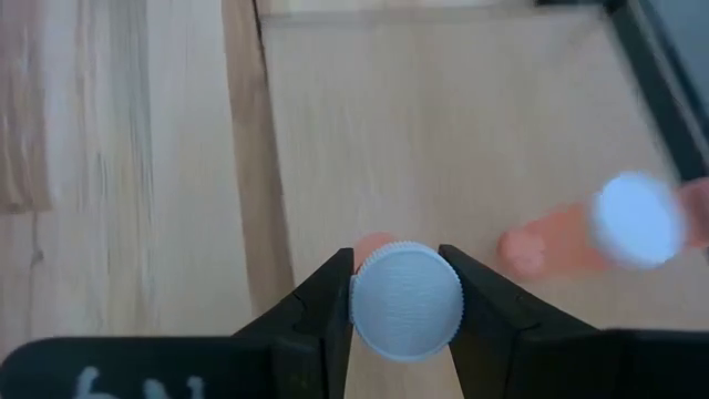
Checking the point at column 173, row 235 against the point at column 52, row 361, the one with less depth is the point at column 52, row 361.
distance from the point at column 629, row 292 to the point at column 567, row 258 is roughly 0.07m
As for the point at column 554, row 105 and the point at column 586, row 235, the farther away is the point at column 554, row 105.
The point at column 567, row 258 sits 0.12m from the camera.
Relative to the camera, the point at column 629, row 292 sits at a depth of 0.16m.
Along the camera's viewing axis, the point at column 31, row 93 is 0.20m out.
